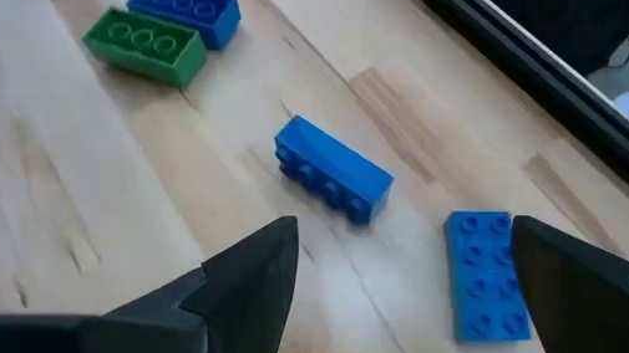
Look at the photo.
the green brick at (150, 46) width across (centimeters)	3.6
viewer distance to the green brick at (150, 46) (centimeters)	25.1
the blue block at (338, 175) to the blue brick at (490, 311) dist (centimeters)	9.9
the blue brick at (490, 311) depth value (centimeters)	19.2
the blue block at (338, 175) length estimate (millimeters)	66
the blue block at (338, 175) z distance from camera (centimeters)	20.6
